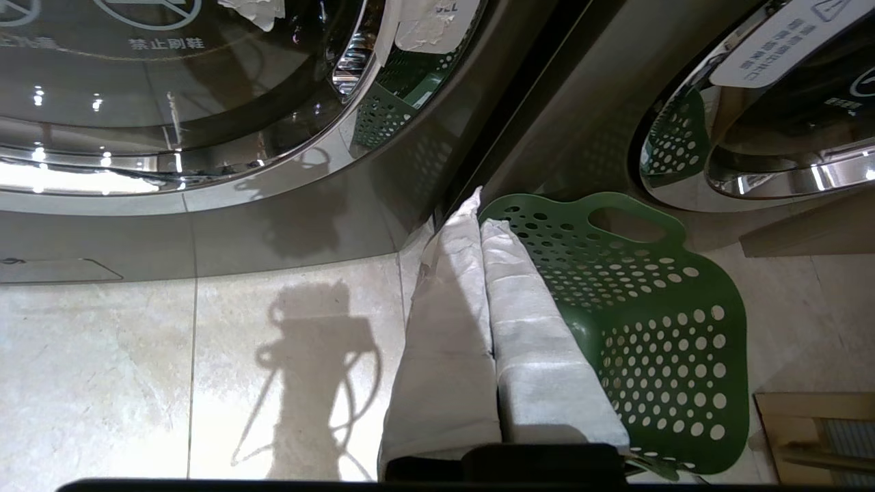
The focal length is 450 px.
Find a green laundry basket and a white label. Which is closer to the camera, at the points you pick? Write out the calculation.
Green laundry basket: pixel (648, 299), depth ≈ 69.5 cm
White label: pixel (426, 28), depth ≈ 30.6 cm
Comparison: 30.6 < 69.5
Answer: white label
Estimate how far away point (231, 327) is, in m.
0.727
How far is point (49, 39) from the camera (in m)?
0.273
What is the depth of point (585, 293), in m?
0.764
